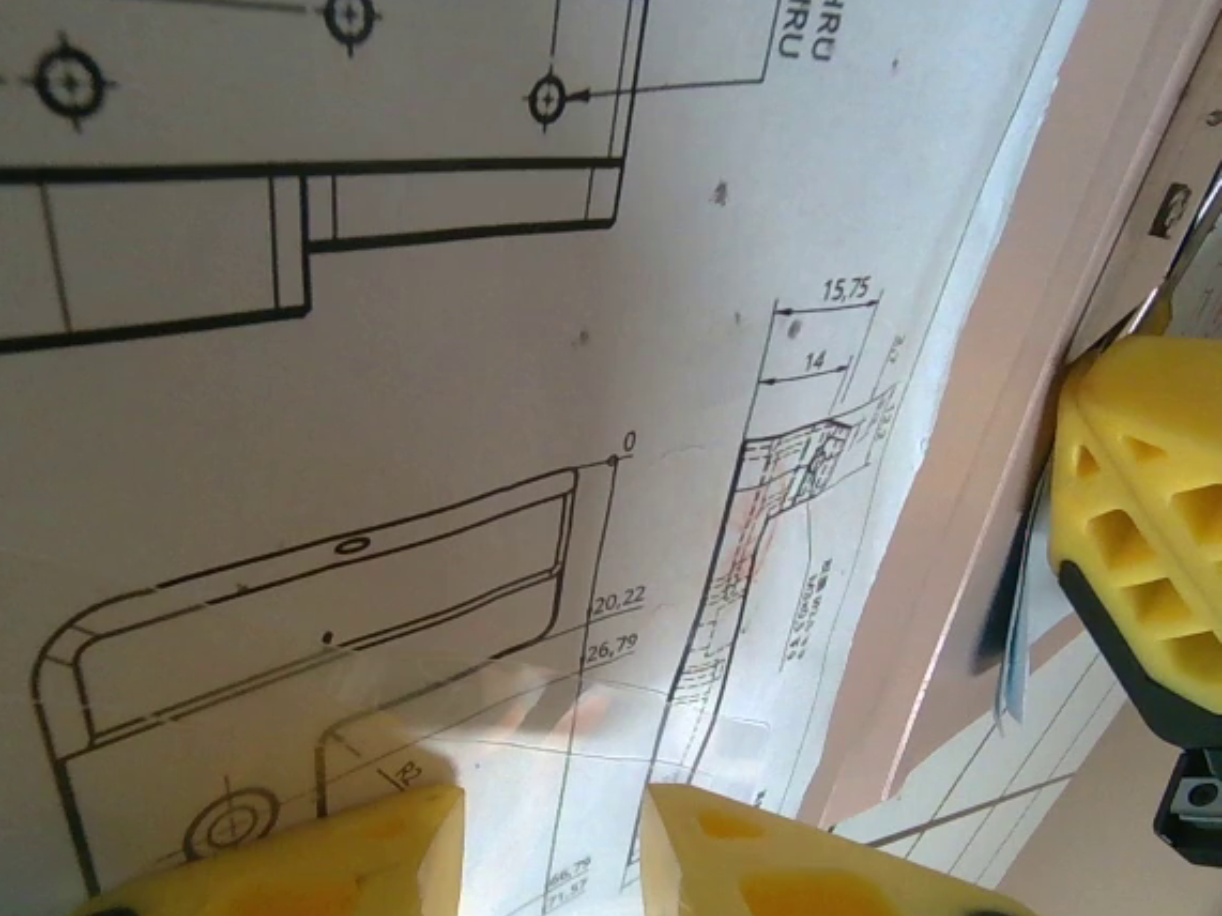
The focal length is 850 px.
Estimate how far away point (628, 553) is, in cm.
8.9
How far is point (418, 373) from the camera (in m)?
0.06
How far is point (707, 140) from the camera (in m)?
0.07
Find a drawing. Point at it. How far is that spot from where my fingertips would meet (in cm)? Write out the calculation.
Where the fingertips would meet: pixel (545, 822), depth ≈ 9.4 cm
Drawing: pixel (159, 681), depth ≈ 6.0 cm
Ahead = object depth - fingertip depth = 6.0 - 9.4 = -3.4 cm
Right of the fingertips ≈ -2.8 cm
Down from the fingertips ≈ -2.2 cm
Distance = sqrt(ahead^2 + right^2 + down^2) = sqrt((-3.4)^2 + (-2.8)^2 + (-2.2)^2) = 4.9 cm
